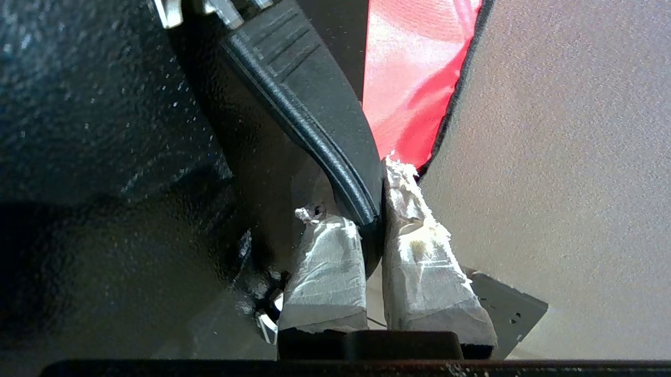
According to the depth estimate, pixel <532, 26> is 24.4 cm from the camera.
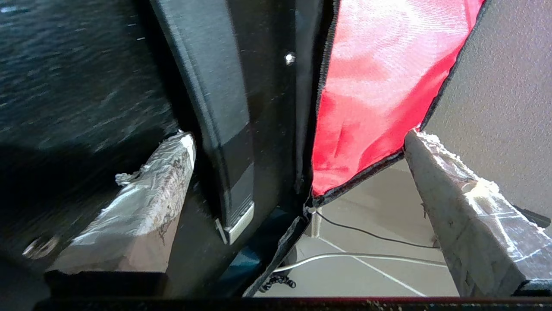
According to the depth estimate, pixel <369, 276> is 69.0 cm from the camera.
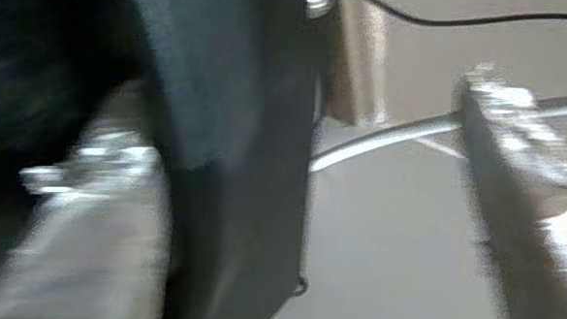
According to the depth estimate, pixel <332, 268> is 45.0 cm from the camera.
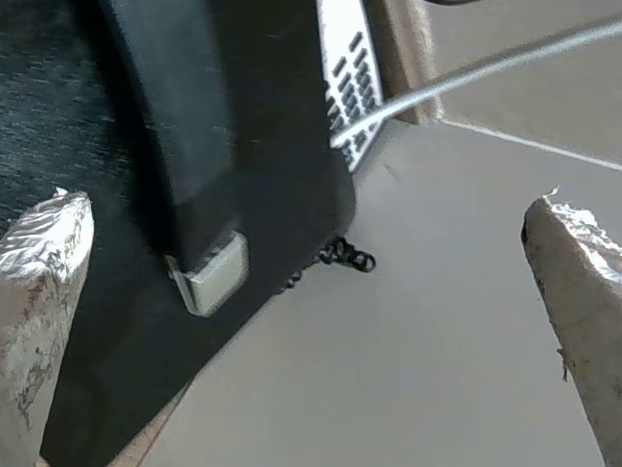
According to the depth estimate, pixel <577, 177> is 43.5 cm from the camera.
